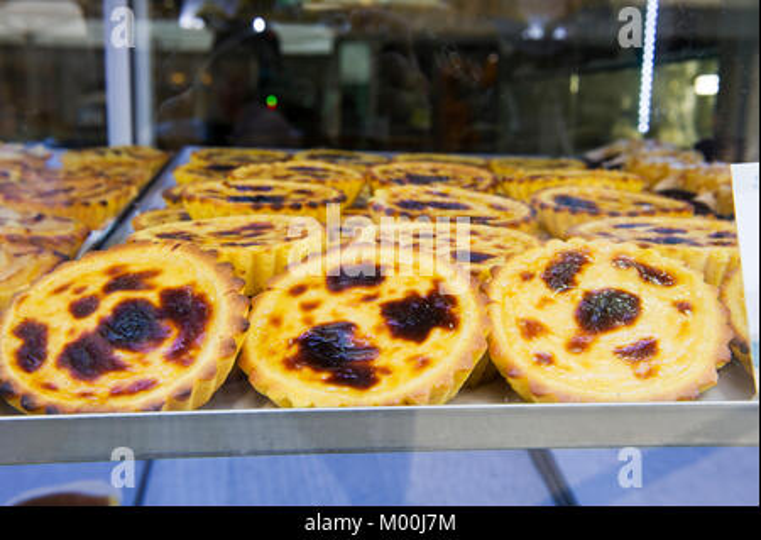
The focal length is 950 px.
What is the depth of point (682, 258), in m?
0.377
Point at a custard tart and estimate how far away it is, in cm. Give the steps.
Position in the image: (366, 330)
Endpoints: (244, 346), (484, 319)
Size in the image = √((484 − 244)² + (346 − 319)²) = 242 px
Actual size ≈ 8.5 cm
Distance = focal length × actual size / size in the image = 950 × 8.5 / 242 = 33.4 cm
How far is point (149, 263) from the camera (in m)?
0.352
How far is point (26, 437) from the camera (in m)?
0.310
